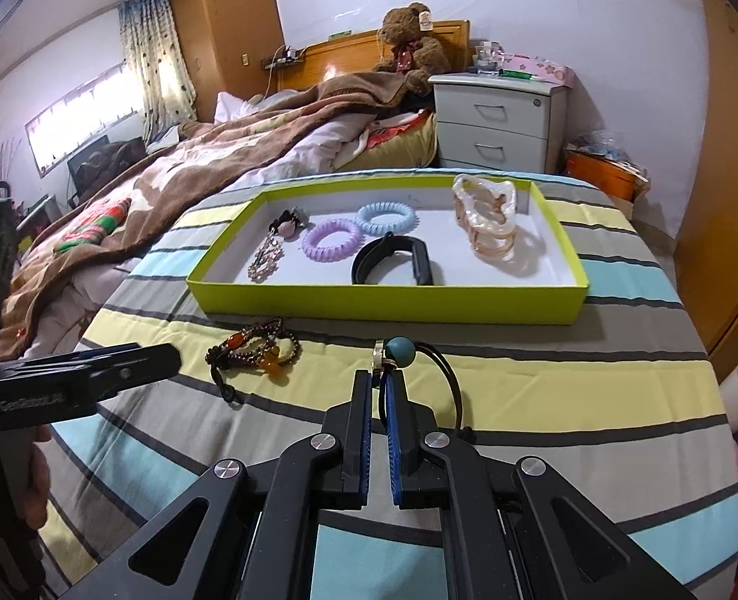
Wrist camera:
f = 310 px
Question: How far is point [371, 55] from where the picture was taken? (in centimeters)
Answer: ~127.9 cm

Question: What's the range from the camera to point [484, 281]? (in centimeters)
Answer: ~20.8 cm

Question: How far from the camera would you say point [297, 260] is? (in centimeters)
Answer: ~25.7 cm

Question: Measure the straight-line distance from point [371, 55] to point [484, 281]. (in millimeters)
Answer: ~1684 mm

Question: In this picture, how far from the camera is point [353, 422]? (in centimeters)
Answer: ~8.4 cm

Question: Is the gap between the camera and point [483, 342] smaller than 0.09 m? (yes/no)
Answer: no

